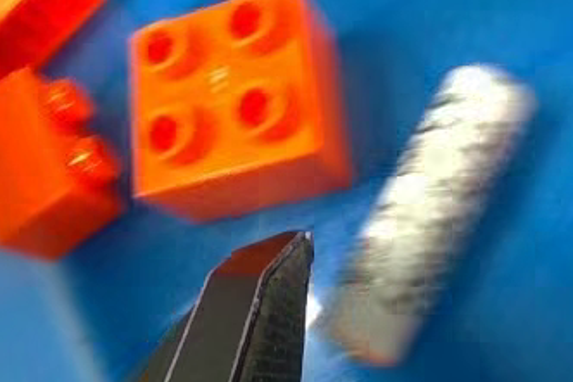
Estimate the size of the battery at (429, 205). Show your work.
True size ≈ 5.5 cm
Edge pixels: (351, 354), (501, 72)
Size in pixels = sqrt((501 - 351)^2 + (354 - 72)^2) = 319 px
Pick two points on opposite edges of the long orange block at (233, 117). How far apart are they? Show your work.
True size ≈ 3.8 cm
Edge pixels: (207, 10), (256, 209)
Size in pixels = sqrt((256 - 207)^2 + (209 - 10)^2) = 205 px
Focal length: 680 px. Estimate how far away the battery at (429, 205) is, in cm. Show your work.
Distance = focal length * true size / size in pixels = 680 * 5.5 / 319 = 11.7 cm
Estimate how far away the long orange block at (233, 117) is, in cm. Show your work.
Distance = focal length * true size / size in pixels = 680 * 3.8 / 205 = 12.6 cm
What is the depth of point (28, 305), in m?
0.138
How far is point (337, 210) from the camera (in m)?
0.129
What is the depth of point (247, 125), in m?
0.118
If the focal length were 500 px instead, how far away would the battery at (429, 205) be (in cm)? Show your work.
Distance = focal length * true size / size in pixels = 500 * 5.5 / 319 = 8.6 cm
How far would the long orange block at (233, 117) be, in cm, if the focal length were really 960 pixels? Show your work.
Distance = focal length * true size / size in pixels = 960 * 3.8 / 205 = 17.8 cm
